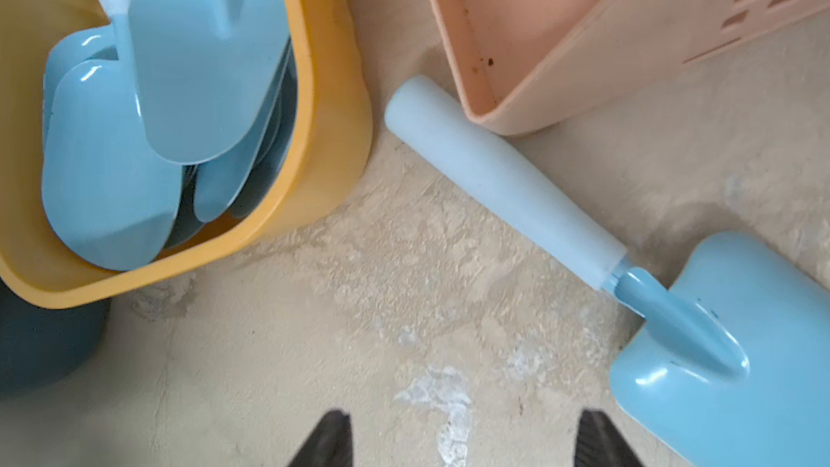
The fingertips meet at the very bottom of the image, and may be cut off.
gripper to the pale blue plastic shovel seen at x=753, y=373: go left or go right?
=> Going by the photo, right.
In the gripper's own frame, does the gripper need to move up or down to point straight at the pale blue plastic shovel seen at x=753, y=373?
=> Shift down.
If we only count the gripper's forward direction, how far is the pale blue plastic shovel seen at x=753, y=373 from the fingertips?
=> Close to 52 millimeters.
